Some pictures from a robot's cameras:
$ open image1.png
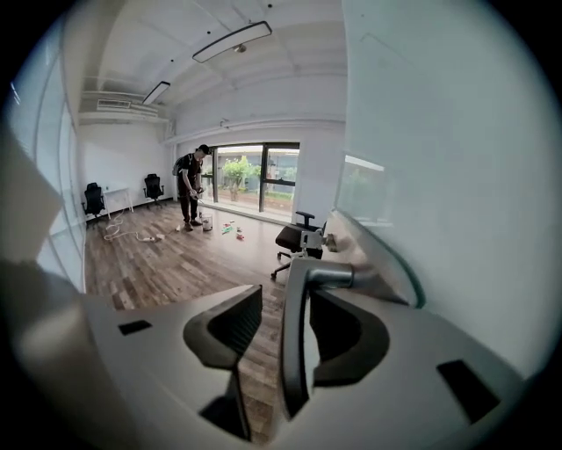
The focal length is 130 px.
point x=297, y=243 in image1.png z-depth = 1.29 m
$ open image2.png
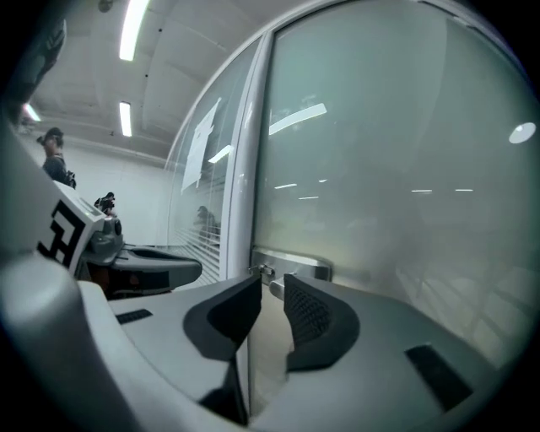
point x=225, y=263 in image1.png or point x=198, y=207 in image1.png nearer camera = point x=225, y=263 in image1.png
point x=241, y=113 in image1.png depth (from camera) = 2.39 m
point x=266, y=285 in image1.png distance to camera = 1.35 m
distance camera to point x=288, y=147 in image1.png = 2.61 m
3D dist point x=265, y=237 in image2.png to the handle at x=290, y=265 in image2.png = 0.09 m
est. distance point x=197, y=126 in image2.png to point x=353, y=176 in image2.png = 0.94 m
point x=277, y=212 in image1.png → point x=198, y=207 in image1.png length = 2.37 m
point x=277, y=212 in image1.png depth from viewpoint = 3.30 m
